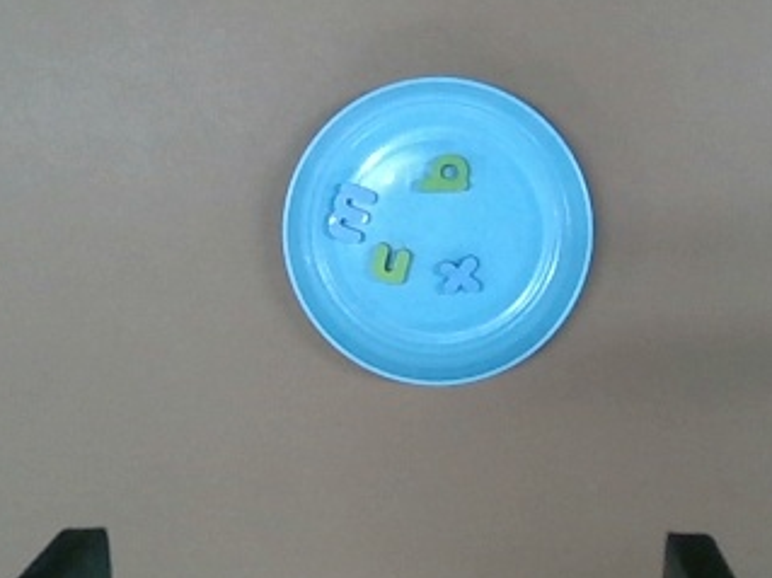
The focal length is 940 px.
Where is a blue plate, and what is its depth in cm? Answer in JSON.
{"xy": [417, 223], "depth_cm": 62.3}
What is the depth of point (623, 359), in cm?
63.9
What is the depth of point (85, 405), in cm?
63.6
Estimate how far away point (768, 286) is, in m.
0.637
